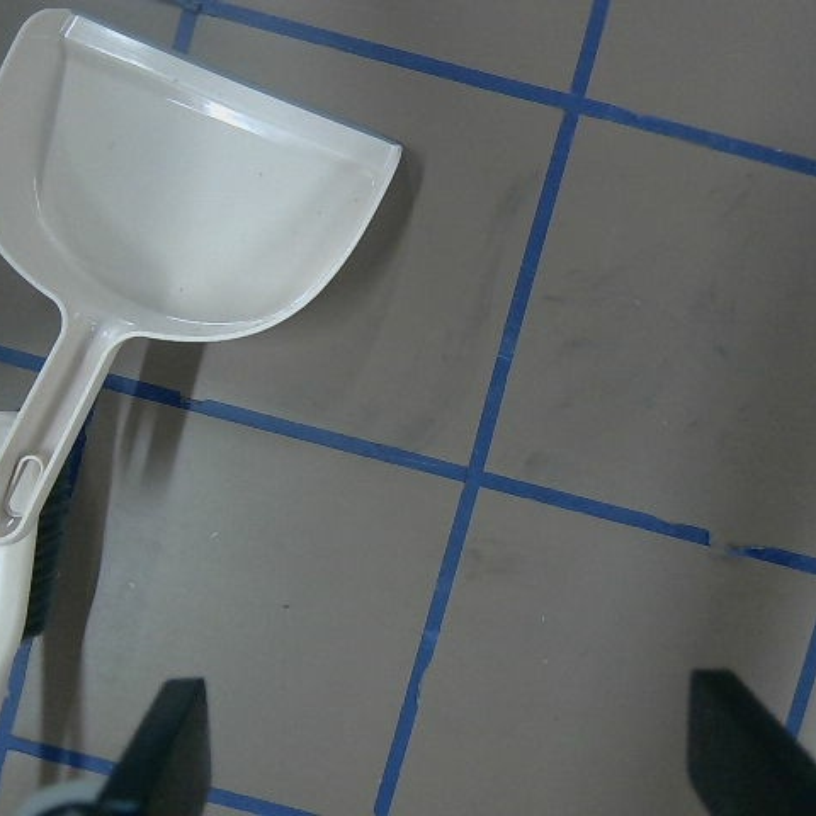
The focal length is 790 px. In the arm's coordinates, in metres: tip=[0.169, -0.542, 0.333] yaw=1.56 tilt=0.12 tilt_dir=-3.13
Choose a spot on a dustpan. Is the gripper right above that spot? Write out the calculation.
Dustpan: at (174, 203)
Spot straight below the gripper: (411, 514)
Gap right in the image ≈ -0.142 m
Gap up in the image ≈ 0.194 m
Image right, in the arm's axes = (cos(yaw), sin(yaw)) = (cos(1.56), sin(1.56)) = (0.011, 1.000)
Image up, in the arm's axes = (-sin(yaw), cos(yaw)) = (-1.000, 0.011)
Move = gap right × image right + gap up × image up = -0.142 × (0.011, 1.000) + 0.194 × (-1.000, 0.011) = (-0.196, -0.140) m
Target = tip + move = (0.169, -0.542) + (-0.196, -0.140) = (-0.027, -0.682) m
Distance to move = √((-0.196)² + (-0.140)²) = 0.241 m
Lined up (within 0.02 m)? 0.241 ≥ 0.02, so no
